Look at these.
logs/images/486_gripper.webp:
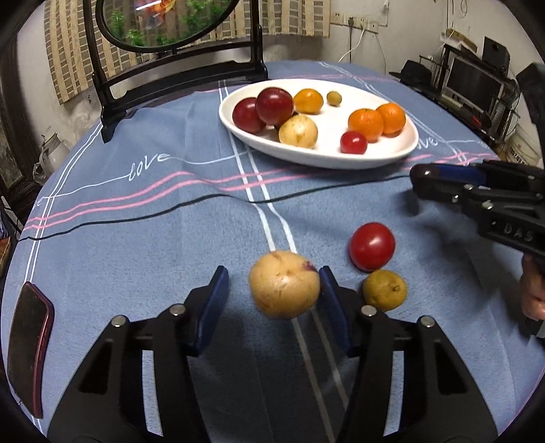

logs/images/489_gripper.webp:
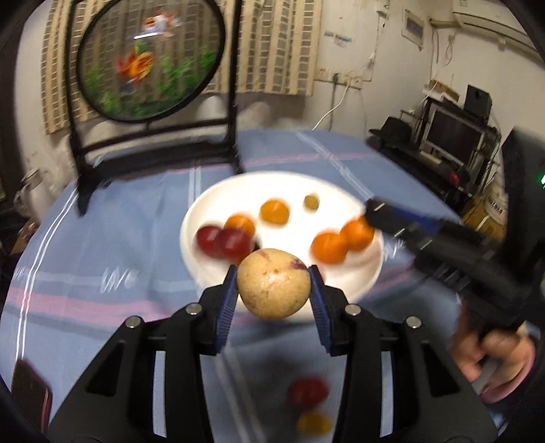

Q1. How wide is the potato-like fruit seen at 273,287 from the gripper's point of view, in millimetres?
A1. 37

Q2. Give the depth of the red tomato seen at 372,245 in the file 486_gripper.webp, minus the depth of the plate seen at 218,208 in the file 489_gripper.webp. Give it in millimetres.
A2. -176

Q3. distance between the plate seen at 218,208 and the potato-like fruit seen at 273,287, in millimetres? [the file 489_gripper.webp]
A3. 217

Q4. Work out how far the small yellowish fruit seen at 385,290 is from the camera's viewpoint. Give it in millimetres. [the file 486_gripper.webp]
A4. 100

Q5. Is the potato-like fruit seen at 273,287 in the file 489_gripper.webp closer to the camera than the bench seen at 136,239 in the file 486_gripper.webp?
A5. yes

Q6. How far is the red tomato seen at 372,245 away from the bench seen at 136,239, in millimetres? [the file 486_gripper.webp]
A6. 179

